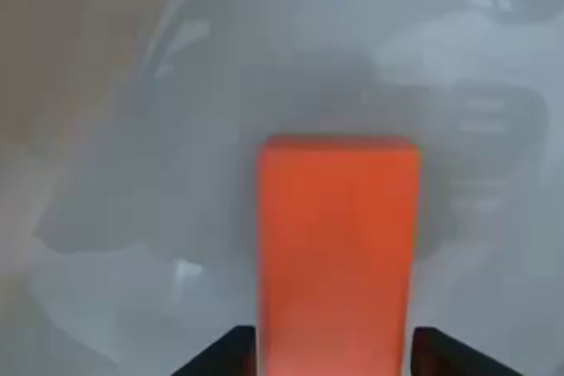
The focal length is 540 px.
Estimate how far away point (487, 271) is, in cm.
12.3
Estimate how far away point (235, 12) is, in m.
0.107
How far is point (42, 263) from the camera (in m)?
0.125
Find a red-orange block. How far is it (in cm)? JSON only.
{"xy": [338, 272], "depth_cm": 9.6}
